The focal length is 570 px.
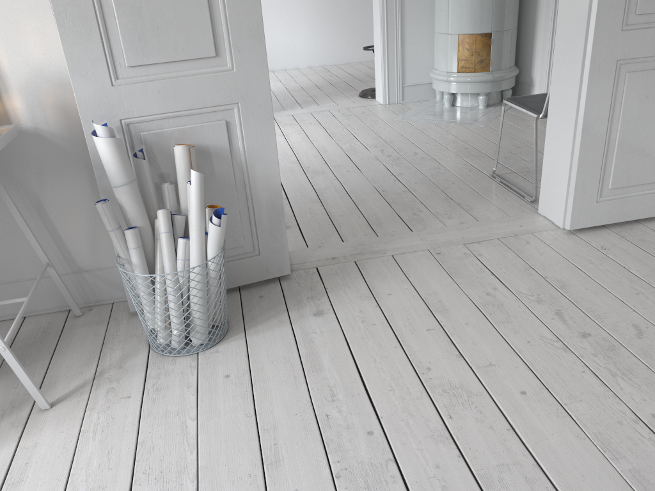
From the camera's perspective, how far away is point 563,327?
200cm

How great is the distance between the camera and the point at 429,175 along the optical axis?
11.5 feet

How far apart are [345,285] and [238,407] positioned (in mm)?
787

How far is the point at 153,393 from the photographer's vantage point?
183 centimetres

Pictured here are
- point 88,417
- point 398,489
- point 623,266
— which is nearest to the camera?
point 398,489

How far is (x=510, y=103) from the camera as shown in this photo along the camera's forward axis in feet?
10.4

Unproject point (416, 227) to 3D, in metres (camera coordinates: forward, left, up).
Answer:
(2.83, -0.44, 0.08)

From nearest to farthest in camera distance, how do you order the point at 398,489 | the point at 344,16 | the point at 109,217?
the point at 398,489
the point at 109,217
the point at 344,16

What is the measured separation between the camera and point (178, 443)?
1.62 metres

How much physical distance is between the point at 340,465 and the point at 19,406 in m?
1.07

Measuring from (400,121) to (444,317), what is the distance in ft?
9.73

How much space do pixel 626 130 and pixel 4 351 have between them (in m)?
2.53

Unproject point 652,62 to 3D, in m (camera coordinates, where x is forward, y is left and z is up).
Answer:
(2.37, -1.36, 0.75)

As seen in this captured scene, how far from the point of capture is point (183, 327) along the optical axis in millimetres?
1958

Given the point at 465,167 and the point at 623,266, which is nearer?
the point at 623,266

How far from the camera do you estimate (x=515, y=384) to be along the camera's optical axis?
174cm

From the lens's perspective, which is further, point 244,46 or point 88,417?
point 244,46

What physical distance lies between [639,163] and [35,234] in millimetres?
2584

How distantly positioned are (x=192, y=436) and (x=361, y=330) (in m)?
0.71

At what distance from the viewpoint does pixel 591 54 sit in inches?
90.1

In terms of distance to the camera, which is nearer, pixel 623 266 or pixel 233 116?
pixel 233 116

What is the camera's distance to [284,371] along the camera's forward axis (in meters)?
1.88

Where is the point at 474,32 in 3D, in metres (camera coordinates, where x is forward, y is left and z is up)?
(4.69, -1.21, 1.75)
